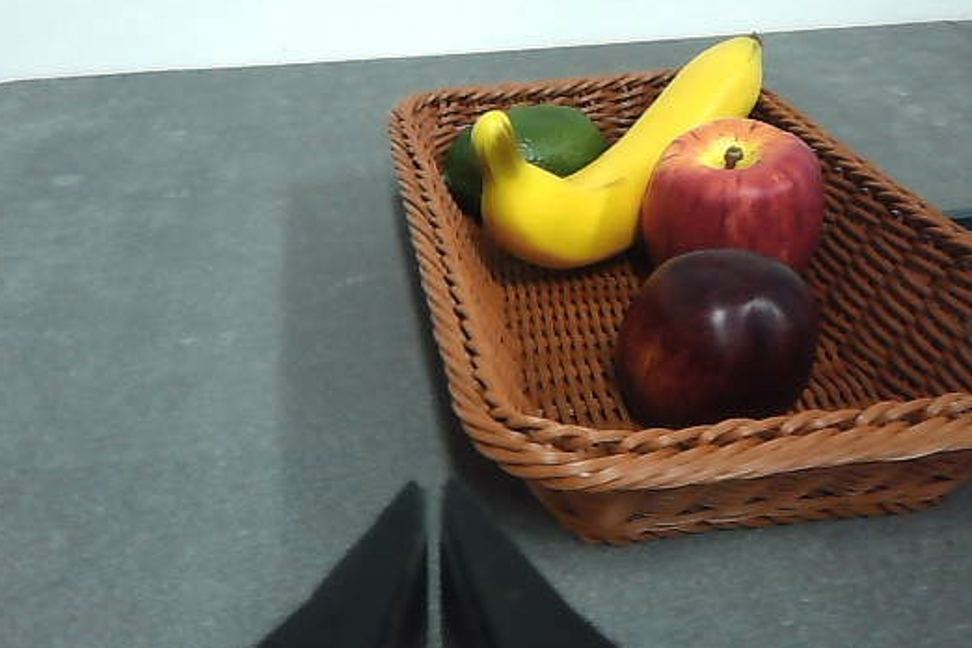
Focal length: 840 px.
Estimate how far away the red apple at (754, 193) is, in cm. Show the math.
Actual span: about 6.7 cm
Edges: (649, 188), (825, 197)
Span in the image = sqrt((825 - 649)^2 + (197 - 188)^2) = 176 px
Depth = focal length * actual span / span in the image = 840 * 6.7 / 176 = 32.0 cm
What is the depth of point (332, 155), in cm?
53.7
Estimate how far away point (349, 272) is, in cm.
41.2
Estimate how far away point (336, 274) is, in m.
0.412
